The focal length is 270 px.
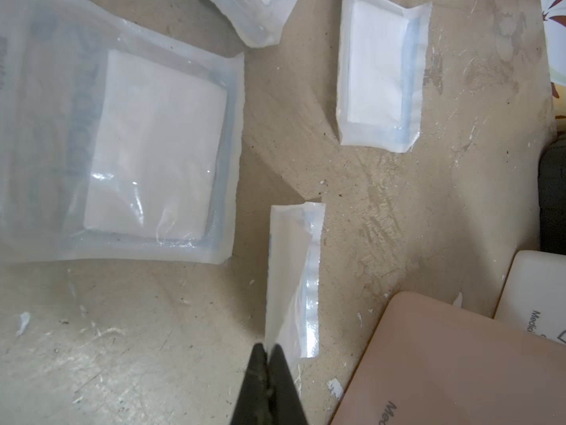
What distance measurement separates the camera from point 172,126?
0.398 feet

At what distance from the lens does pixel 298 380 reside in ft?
0.616

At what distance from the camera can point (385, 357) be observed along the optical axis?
0.686ft

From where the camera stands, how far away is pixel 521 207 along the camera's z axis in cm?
37.5

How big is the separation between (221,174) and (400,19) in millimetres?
176

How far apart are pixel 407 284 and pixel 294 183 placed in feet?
0.499

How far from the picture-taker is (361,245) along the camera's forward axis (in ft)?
0.683

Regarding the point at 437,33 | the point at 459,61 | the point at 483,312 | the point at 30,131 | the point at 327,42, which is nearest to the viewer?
the point at 30,131

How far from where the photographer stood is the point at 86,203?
0.352ft

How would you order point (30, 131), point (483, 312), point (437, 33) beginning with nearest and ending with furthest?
point (30, 131) < point (437, 33) < point (483, 312)

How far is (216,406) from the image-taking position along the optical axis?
153mm

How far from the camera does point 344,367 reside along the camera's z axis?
213mm

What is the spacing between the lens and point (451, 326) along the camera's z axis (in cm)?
19.3

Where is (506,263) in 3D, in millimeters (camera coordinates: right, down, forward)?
(289, 61, 365)

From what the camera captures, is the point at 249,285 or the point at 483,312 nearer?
the point at 249,285

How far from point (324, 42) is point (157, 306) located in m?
0.176

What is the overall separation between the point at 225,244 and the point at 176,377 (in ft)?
0.230

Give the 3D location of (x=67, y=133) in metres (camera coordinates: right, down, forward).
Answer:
(-0.086, -0.029, 0.101)

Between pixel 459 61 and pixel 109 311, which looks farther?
pixel 459 61

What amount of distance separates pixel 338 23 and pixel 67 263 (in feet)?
0.653

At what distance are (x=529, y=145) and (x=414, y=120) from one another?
0.274m

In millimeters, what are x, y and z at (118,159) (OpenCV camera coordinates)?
(-72, -22, 112)

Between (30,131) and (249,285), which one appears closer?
(30,131)
